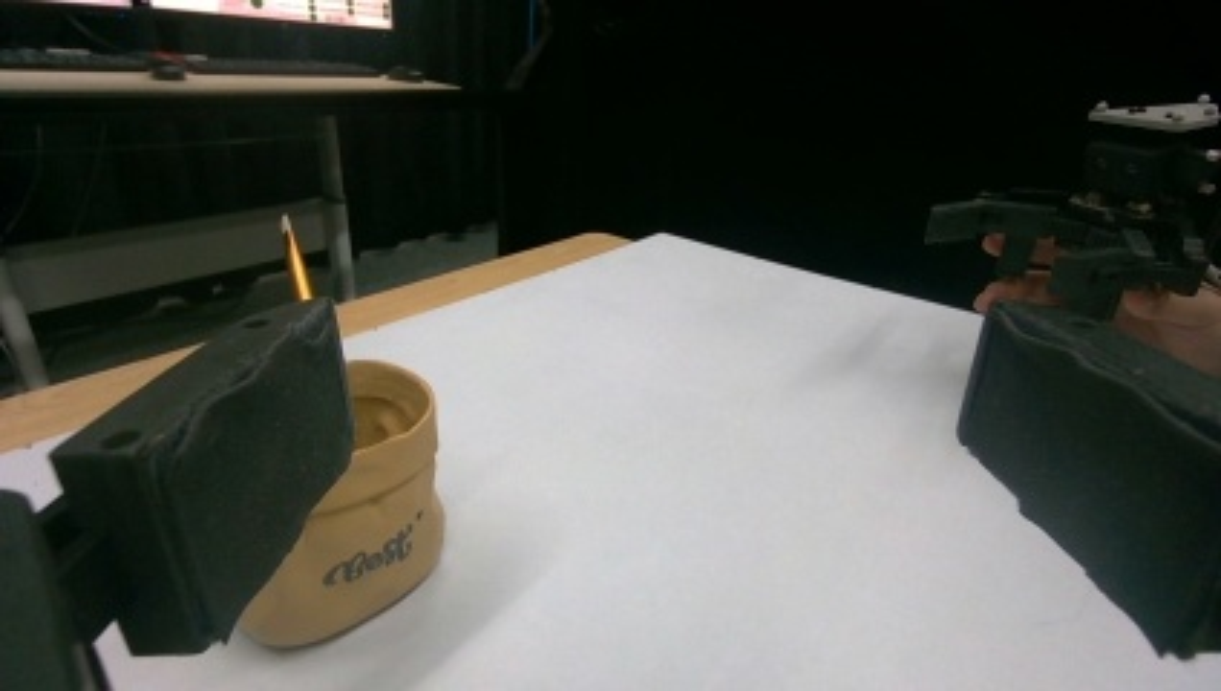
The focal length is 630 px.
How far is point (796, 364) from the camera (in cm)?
46.5
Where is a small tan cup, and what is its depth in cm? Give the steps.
Position in the image: (361, 557)
Edge pixels: (317, 641), (425, 387)
Span in pixels = sqrt((425 - 317)^2 + (641 - 387)^2) = 276 px
Physical span: about 9.7 cm
Distance = focal length * physical span / span in pixels = 630 * 9.7 / 276 = 22.1 cm
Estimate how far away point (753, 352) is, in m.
0.480
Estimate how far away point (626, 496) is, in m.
0.313
